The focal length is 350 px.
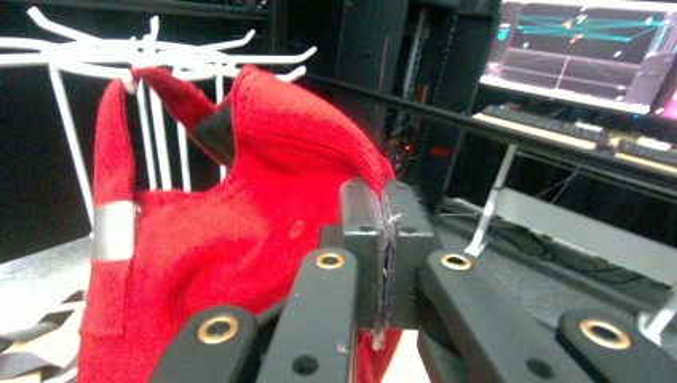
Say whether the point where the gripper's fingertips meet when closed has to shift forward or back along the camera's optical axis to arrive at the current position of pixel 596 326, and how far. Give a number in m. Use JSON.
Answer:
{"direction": "back", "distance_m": 0.057}

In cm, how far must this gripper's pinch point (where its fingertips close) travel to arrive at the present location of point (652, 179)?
108.4

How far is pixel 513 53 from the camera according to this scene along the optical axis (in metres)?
1.42

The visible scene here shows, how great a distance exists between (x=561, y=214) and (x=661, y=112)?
516mm

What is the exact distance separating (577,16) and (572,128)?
1.350ft

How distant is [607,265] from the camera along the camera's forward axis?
1844 mm

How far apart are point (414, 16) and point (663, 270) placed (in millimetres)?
1637

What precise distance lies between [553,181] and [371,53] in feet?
3.84

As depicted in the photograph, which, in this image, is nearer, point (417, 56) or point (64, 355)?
point (64, 355)

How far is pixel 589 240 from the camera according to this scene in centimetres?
149.3

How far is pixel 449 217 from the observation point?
6.909ft

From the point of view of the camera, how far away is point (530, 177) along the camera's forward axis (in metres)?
1.89

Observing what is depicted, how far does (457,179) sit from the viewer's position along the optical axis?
2.26m

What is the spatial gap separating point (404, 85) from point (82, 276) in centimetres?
184.7

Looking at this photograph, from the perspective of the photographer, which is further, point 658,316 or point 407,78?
point 407,78

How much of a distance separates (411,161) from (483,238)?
0.65 meters

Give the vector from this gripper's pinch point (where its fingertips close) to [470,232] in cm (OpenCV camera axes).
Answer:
(75.1, 23.1, 187.9)

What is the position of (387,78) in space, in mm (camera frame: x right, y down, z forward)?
(219, -498, 1543)

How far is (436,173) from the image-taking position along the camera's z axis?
185.8 centimetres

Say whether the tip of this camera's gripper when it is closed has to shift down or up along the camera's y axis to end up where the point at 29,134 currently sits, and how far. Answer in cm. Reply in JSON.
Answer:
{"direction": "up", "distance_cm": 12.4}

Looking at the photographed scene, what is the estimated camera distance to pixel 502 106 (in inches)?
60.24

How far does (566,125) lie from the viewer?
1339mm

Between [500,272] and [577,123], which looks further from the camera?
[500,272]

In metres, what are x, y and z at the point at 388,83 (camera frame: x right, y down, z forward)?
(0.229, -0.482, 1.558)

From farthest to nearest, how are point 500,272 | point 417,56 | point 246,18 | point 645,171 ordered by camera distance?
1. point 417,56
2. point 500,272
3. point 246,18
4. point 645,171

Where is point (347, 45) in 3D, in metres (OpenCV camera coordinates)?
(0.043, -0.672, 1.598)

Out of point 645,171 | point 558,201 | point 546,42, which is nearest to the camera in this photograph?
point 645,171
